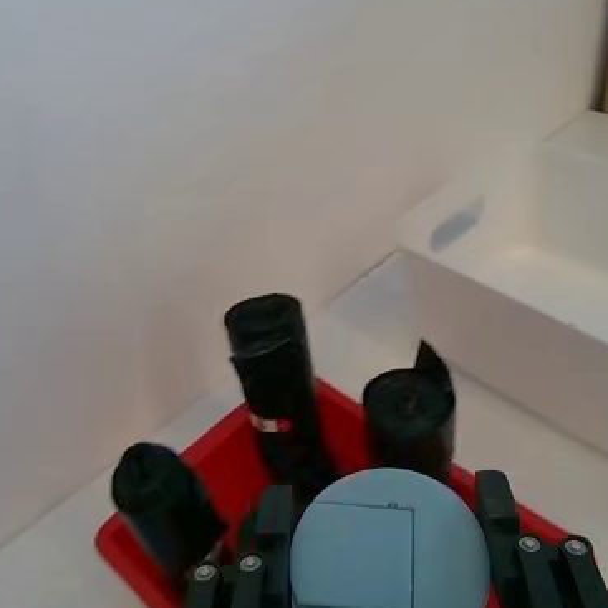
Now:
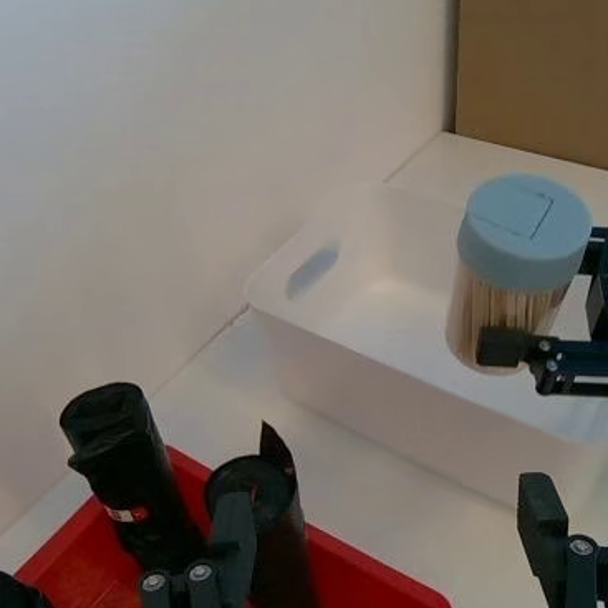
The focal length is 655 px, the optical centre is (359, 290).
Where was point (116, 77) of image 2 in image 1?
[294, 9]
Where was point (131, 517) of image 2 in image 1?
[276, 428]
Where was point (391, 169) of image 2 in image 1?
[535, 142]
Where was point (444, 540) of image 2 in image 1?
[579, 503]
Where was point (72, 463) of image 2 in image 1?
[233, 361]
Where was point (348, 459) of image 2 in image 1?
[480, 413]
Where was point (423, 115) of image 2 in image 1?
[570, 94]
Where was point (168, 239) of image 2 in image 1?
[320, 179]
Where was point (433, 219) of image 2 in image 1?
[586, 183]
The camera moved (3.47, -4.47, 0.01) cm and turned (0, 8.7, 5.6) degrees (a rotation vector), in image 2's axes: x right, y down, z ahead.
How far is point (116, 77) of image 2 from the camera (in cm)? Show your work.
In image 1: (294, 9)
Lens distortion: small
Corrected for the turn = (294, 9) rotated by (0, -8.7, -5.6) degrees = (163, 13)
Disparity in y = 13 − 77 = -64 px
Pixels from centre = 13 − 290 = -277 px
Depth = (focal length × move down − pixels from centre × move ahead) / disparity = (655 × (-4.47) − (-277) × 0.01) / (-64) = (-2927.85 − (-2.77)) / (-64) = -2925.08 / (-64) = 45.7 cm
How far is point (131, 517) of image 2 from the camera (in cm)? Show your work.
In image 1: (276, 428)
Lens distortion: small
Corrected for the turn = (276, 428) rotated by (0, -8.7, -5.6) degrees = (187, 445)
Disparity in y = 445 − 517 = -72 px
Pixels from centre = 445 − 290 = 155 px
Depth = (focal length × move down − pixels from centre × move ahead) / disparity = (655 × (-4.47) − 155 × 0.01) / (-72) = (-2927.85 − 1.55) / (-72) = -2929.4 / (-72) = 40.7 cm
